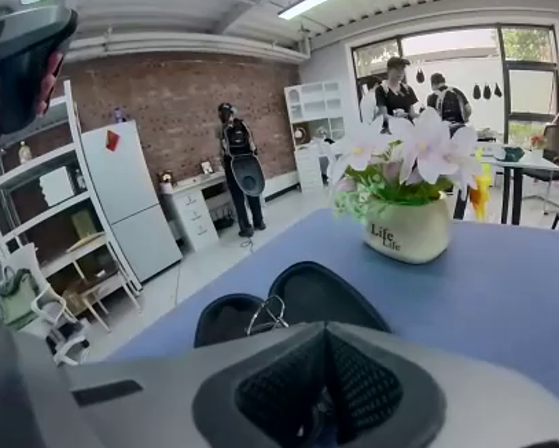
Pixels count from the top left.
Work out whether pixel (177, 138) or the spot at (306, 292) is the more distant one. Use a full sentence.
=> From the camera's viewpoint, the farther of pixel (177, 138) and the spot at (306, 292) is pixel (177, 138).
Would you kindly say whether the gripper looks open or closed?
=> It looks open
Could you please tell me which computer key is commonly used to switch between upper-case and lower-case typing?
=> The Caps Lock key
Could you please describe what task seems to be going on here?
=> A gripper seems to be approaching a dark object with a metal ring on a blue table.
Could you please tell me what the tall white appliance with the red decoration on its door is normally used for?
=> Keeping food cold
